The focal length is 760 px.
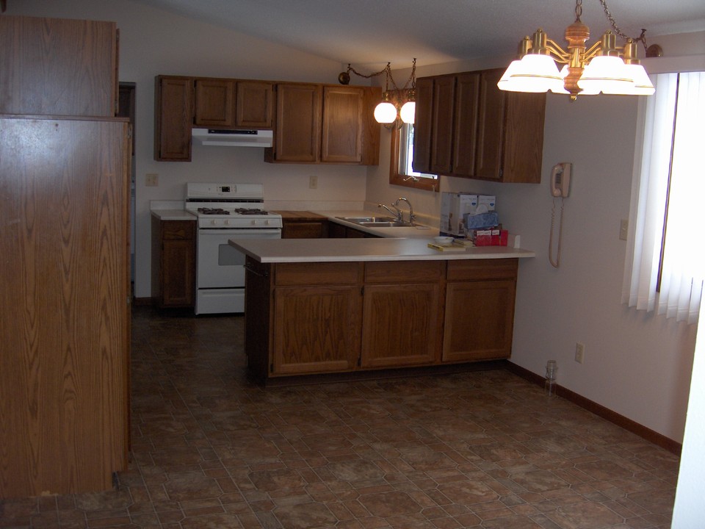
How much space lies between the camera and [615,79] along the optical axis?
227cm

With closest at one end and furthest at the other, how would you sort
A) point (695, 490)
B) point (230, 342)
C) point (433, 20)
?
point (695, 490) → point (433, 20) → point (230, 342)

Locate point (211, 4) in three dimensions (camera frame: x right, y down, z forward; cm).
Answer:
(-109, -200, 585)

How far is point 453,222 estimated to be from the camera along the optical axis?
17.6ft

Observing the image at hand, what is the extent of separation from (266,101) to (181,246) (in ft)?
4.79

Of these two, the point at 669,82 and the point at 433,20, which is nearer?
the point at 669,82

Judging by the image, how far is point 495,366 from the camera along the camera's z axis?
17.1 ft

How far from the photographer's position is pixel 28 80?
2.99 meters

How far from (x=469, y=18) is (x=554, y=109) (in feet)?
2.59

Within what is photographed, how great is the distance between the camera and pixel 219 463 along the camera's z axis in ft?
11.6

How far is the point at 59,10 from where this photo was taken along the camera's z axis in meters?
6.28

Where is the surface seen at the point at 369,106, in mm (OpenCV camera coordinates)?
(158, -1442, 6941)

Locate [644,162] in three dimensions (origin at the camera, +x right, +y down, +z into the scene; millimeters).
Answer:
(1529, -537, 3971)

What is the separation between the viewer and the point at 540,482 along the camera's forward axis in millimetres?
3459

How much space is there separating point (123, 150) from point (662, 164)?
2652mm

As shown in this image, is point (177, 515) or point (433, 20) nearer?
point (177, 515)

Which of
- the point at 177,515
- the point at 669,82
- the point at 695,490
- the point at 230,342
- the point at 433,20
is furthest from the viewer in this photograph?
the point at 230,342

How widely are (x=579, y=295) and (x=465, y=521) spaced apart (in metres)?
1.91

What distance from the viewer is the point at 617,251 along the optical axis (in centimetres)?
420

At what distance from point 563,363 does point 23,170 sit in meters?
3.26

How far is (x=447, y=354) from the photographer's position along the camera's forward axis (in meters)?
4.98

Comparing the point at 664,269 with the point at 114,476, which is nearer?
the point at 114,476

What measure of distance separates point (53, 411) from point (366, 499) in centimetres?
134
